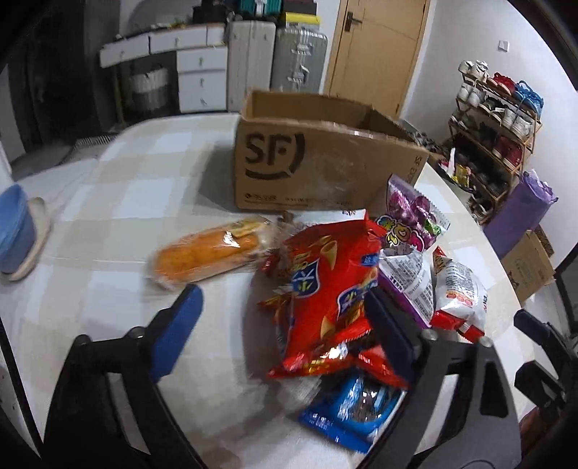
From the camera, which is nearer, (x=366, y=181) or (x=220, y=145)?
(x=366, y=181)

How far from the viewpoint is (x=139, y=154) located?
31.4 cm

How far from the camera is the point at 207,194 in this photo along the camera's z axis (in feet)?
0.844

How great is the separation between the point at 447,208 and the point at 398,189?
0.607ft

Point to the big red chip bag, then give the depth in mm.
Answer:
(325, 285), 135 mm

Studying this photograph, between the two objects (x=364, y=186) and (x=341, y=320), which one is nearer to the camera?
(x=341, y=320)

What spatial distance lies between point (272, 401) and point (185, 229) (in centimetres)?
18.0

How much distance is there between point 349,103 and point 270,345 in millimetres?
378

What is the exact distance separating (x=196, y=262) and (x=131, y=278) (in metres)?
0.073

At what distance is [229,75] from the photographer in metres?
1.473

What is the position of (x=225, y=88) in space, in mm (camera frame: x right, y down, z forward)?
(-495, -1161, 1565)

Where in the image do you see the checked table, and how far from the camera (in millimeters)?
(108,202), 230 millimeters

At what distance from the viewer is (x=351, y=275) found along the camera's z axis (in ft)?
0.436

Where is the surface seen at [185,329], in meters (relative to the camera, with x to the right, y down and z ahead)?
(-0.042, 0.044, 0.080)

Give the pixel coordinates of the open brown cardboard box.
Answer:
(325, 158)

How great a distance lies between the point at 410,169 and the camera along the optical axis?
22.8cm

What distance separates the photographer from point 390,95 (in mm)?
2460

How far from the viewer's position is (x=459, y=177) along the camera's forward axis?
991 mm

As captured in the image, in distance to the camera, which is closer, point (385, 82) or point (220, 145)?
point (220, 145)

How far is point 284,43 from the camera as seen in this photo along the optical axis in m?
1.390

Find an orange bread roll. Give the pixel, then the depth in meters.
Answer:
(210, 255), 0.176 meters
